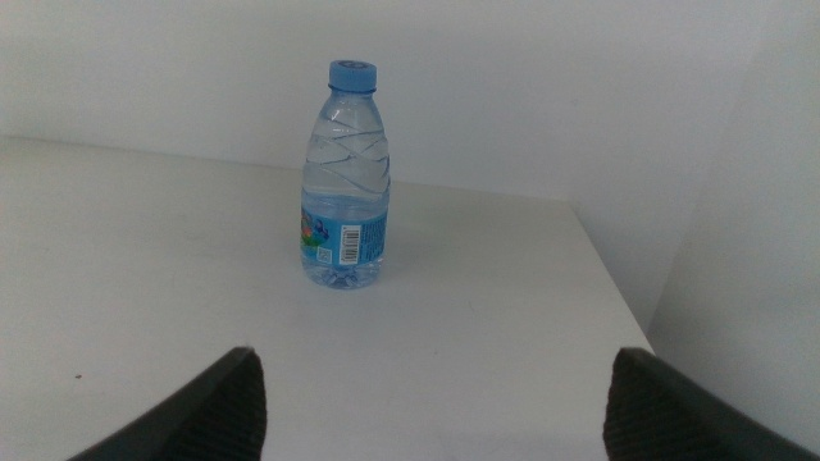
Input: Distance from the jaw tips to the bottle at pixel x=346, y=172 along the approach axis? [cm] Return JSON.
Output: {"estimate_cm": 30.4}
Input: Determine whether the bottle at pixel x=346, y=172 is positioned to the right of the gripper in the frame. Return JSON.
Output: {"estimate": false}
